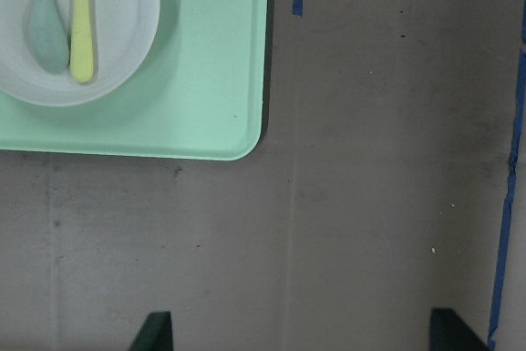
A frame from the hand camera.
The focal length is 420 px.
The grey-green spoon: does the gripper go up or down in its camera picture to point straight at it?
That's a move up.

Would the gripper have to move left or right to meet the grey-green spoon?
My answer: left.

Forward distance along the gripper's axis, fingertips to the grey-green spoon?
26.8 centimetres in the pointing direction.

